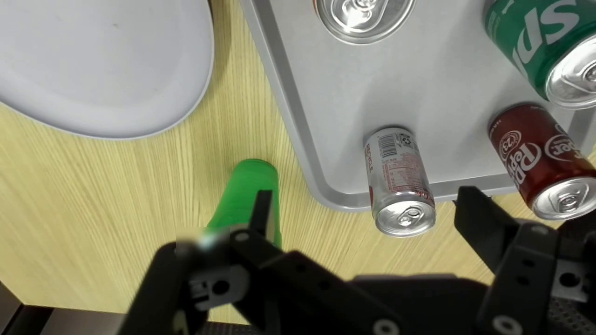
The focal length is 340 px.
Tell me if the silver can located at (402, 172) is wider than 30mm. Write 1 for yes and 0 for no.
1
The silver can located at (402, 172) from the green Sprite can located at (540, 42), distance? Tell me briefly.
Approximately 141mm.
Report the depth value at the light grey plate. Answer in a sentence.
That's 323mm.
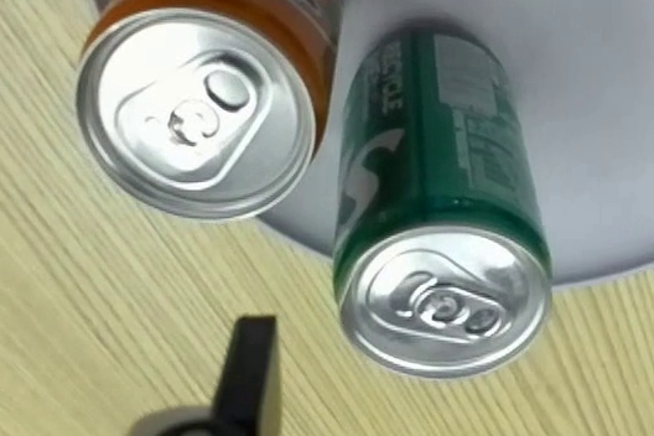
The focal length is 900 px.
Tell me if the green can located at (442, 156) is wider than 100mm. Write 1 for yes and 0 for no.
0
The green can located at (442, 156) from the orange can located at (227, 45), distance? Tell me briefly.
Approximately 67mm.
Report the depth value at the orange can located at (227, 45). Answer in a sentence.
That's 190mm.
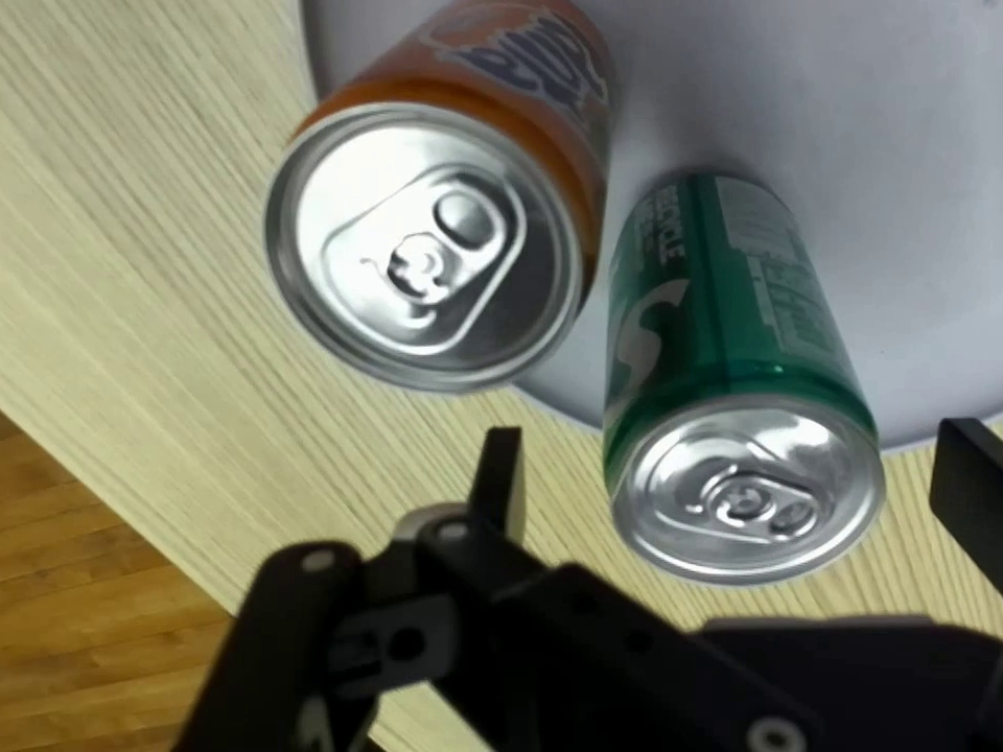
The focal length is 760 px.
The orange Fanta can located at (538, 74) from the green can located at (730, 303), distance? Tell me briefly.
Approximately 59mm.
Report the depth value at the orange Fanta can located at (538, 74). Answer in a sentence.
That's 137mm.
